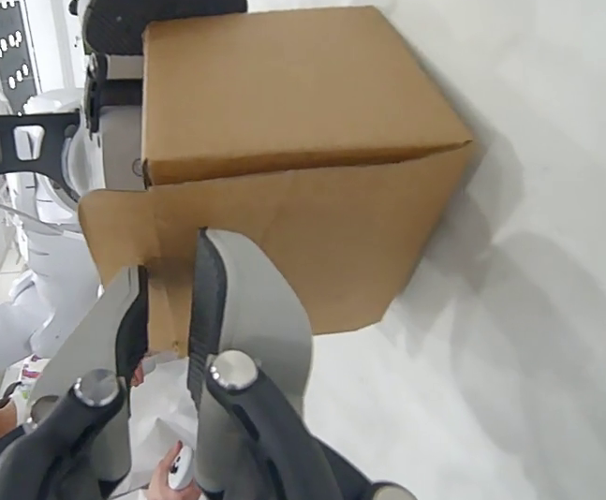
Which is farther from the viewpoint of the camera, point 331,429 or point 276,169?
point 331,429

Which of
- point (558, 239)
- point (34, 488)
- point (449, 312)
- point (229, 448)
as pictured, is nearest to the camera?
point (34, 488)

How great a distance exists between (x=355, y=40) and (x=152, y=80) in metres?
0.065

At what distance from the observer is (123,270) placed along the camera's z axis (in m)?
0.114

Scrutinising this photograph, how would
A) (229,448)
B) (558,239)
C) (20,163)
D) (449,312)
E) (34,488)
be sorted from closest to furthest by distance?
(34,488)
(229,448)
(558,239)
(449,312)
(20,163)

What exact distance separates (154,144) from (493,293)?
95 mm

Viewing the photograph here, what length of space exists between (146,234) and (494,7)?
10.0cm

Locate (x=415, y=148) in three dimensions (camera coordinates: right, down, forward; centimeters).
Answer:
(2.7, -2.6, 11.9)

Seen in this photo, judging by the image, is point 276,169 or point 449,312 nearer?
point 276,169

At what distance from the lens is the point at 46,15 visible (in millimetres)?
5166

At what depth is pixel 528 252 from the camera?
0.115 meters

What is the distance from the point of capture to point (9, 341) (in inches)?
19.05

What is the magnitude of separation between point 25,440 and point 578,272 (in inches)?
4.38

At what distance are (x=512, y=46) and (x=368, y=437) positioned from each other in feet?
0.562

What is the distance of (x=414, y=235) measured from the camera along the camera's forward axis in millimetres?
143

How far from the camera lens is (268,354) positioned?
3.66 inches

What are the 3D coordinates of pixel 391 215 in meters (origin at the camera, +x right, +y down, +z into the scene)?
(0.023, -0.010, 0.132)

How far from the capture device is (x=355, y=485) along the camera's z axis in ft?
0.251

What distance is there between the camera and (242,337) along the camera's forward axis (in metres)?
0.094

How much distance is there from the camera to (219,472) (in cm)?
8.5

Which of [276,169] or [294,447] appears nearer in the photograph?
[294,447]

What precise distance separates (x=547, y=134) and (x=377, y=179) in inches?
1.41

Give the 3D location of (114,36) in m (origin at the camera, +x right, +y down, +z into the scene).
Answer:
(-0.075, -0.089, 0.168)
